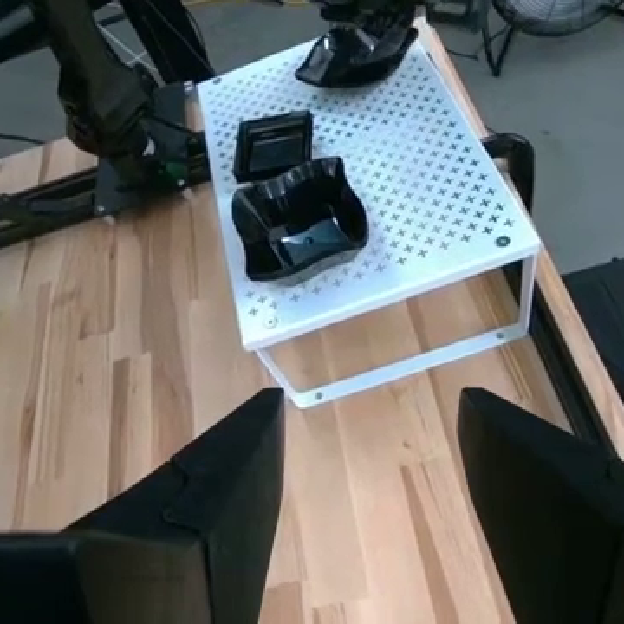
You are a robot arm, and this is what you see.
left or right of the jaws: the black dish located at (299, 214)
Left for the black dish located at (299, 214).

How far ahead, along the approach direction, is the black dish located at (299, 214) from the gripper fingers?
Around 33.4 centimetres forward.

